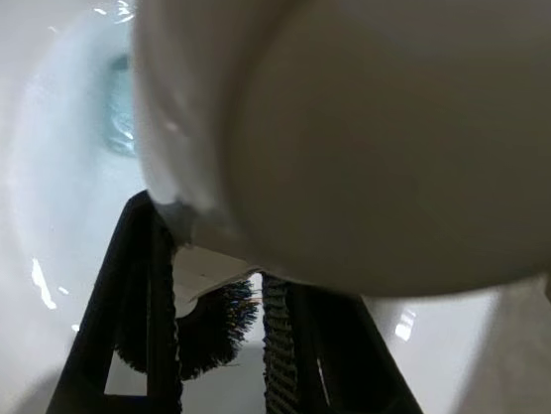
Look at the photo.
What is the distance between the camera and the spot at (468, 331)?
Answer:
31.7cm
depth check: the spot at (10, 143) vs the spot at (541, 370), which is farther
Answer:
The spot at (541, 370)
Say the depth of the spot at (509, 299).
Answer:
76.4cm
